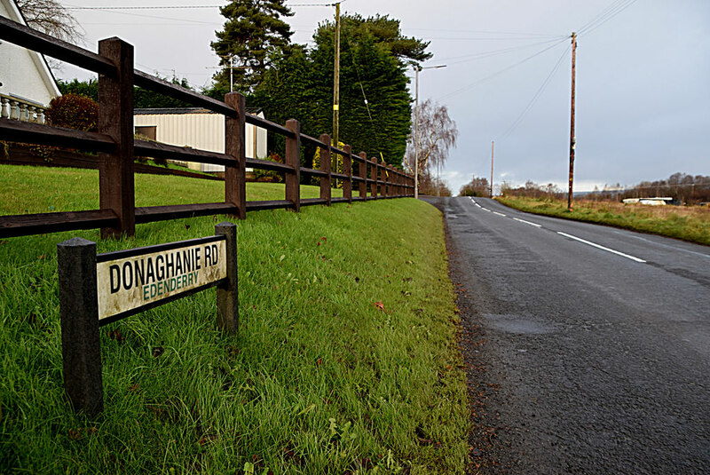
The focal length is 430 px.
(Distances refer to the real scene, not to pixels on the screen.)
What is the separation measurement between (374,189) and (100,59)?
12.3 meters

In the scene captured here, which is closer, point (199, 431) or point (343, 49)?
point (199, 431)

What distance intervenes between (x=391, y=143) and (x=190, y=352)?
113 ft

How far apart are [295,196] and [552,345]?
447 cm

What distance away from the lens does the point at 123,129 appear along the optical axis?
348cm

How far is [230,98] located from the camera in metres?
5.15

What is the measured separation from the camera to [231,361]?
2443 mm

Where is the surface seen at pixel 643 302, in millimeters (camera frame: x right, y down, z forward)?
(3600, 807, 5305)

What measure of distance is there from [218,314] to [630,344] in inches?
142

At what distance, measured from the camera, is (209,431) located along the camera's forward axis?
1.89 metres

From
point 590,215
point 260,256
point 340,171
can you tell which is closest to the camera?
point 260,256

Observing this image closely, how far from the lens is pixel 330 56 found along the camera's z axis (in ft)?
110

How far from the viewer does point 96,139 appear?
3.25 metres

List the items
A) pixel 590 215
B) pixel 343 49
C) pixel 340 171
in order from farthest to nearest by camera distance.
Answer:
1. pixel 343 49
2. pixel 340 171
3. pixel 590 215

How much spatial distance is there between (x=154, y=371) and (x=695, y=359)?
4.10 meters

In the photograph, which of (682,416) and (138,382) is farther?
(682,416)

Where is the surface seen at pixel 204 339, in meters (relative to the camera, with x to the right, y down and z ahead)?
(-0.88, 0.59, 2.48)

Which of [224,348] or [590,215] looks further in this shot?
[590,215]

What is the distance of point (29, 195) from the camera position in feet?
19.7

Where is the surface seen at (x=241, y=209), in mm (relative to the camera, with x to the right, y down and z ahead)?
(-1407, -353, 5293)

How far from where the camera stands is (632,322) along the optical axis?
450 centimetres

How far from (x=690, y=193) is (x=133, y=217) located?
141ft

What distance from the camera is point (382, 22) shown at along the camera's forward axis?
1789 inches
